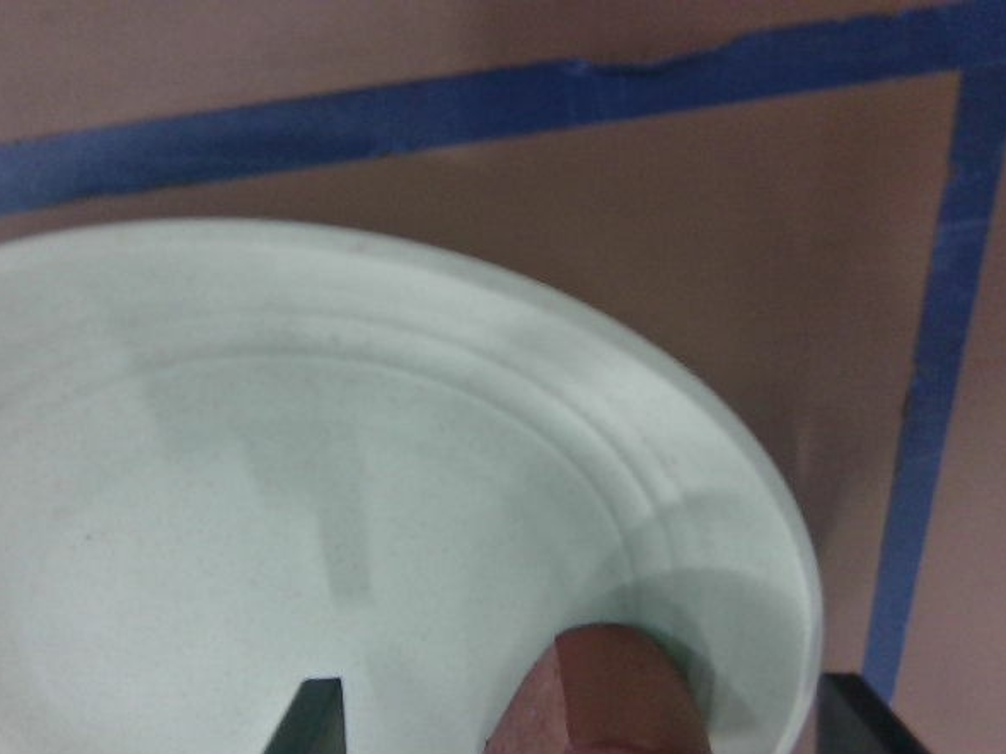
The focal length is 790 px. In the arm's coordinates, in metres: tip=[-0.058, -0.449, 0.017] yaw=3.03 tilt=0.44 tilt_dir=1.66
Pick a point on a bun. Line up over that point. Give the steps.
Bun: at (604, 725)
Going straight down, the gripper lands at: (575, 695)
Offset right in the picture ~ 0.002 m
Offset up in the picture ~ 0.009 m (measured parallel to the ground, though from here the point appears below the landing spot)
Picture right, in the arm's axes = (cos(yaw), sin(yaw)) = (cos(3.03), sin(3.03)) = (-0.994, 0.111)
Picture up, in the arm's axes = (-sin(yaw), cos(yaw)) = (-0.111, -0.994)
Move = offset right * picture right + offset up * picture up = 0.002 * (-0.994, 0.111) + 0.009 * (-0.111, -0.994) = (-0.003, -0.009) m
New position = tip + move = (-0.058, -0.449) + (-0.003, -0.009) = (-0.061, -0.458) m
Distance to move = sqrt((-0.003)**2 + (-0.009)**2) = 0.009 m
Lined up already (within 0.02 m)? 0.009 < 0.02, so yes
